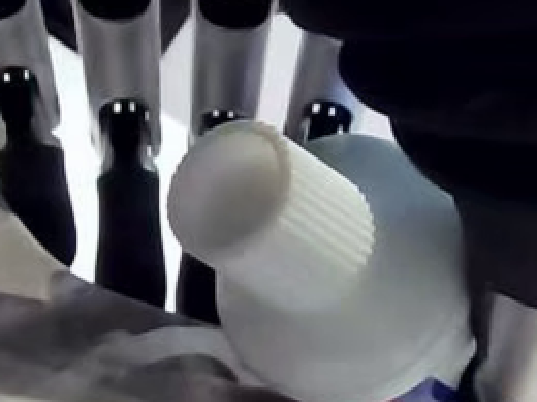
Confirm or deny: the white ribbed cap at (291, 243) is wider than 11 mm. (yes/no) Yes
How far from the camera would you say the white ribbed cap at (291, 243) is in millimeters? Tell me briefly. Maybe 90 mm.
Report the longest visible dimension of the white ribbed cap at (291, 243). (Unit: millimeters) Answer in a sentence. It's 34 mm long.
